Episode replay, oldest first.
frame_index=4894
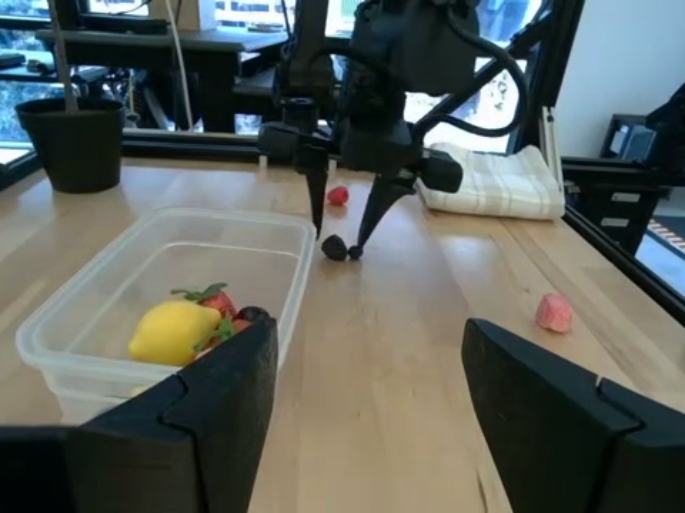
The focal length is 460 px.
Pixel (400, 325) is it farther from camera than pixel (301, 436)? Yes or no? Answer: yes
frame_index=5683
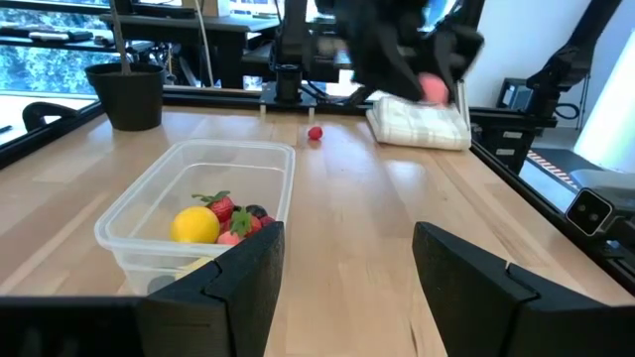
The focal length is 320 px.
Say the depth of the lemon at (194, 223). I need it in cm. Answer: Roughly 27.8 cm from the viewpoint.
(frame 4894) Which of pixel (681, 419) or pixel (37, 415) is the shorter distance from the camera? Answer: Pixel (681, 419) is closer.
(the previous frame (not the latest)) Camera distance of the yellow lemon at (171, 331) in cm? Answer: The yellow lemon at (171, 331) sits about 28.1 cm away.
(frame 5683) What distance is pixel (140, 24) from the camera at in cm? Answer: 88.6 cm or so.
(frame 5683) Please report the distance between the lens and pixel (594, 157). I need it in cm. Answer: Roughly 245.0 cm from the viewpoint.
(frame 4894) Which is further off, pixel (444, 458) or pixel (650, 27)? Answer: pixel (650, 27)
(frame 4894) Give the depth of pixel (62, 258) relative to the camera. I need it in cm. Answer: About 41.5 cm.
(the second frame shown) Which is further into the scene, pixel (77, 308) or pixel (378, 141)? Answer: Pixel (378, 141) is further away.
